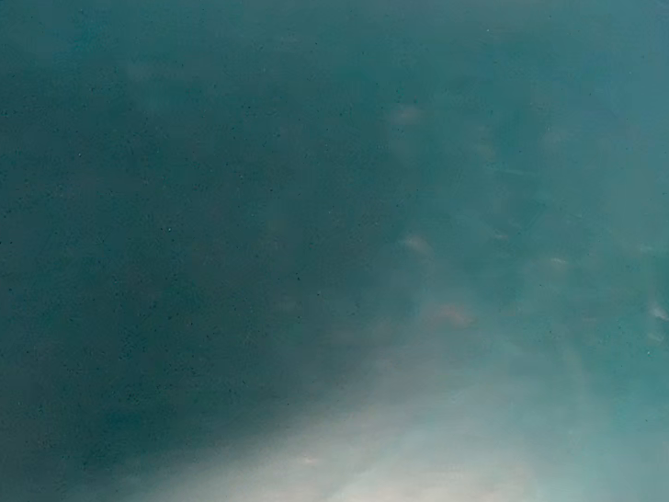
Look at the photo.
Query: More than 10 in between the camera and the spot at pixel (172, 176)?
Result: No
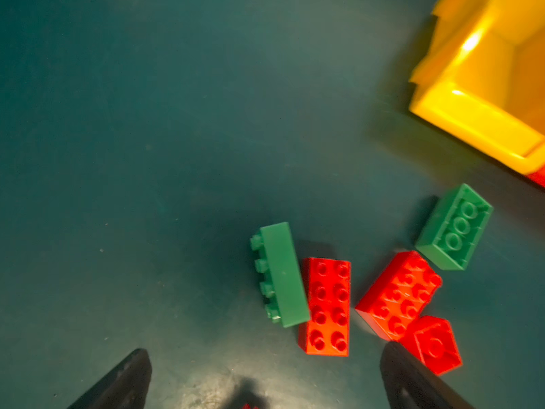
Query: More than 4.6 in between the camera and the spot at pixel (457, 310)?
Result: Yes
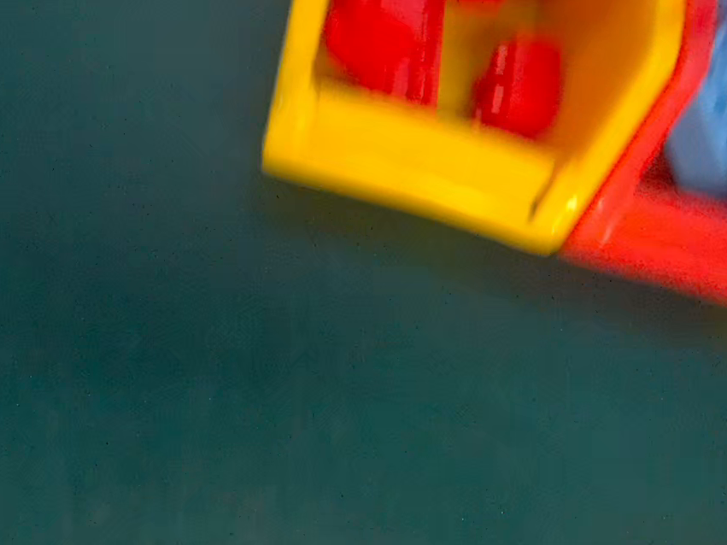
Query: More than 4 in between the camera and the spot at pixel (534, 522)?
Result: Yes
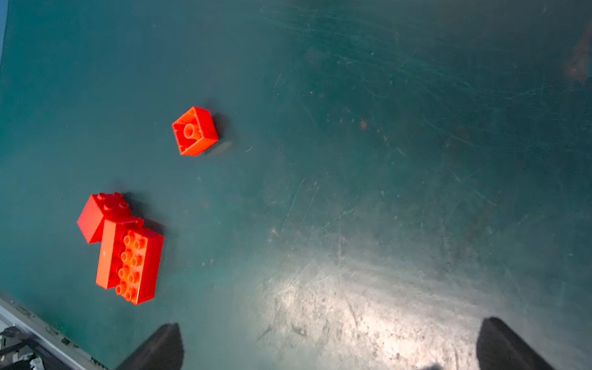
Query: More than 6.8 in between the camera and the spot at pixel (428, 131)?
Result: Yes
